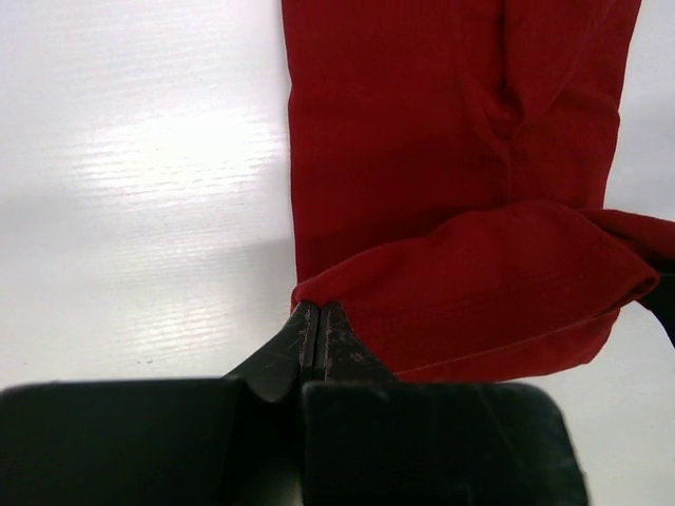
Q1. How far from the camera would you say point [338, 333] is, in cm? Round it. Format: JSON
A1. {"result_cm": 10}

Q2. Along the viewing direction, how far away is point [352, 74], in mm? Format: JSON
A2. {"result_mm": 243}

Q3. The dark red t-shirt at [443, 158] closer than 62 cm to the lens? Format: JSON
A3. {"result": true}

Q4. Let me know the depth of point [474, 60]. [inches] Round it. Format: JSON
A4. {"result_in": 10}

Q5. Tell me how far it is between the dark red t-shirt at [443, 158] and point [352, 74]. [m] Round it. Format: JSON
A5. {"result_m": 0.08}

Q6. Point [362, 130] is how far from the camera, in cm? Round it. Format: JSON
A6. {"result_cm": 25}

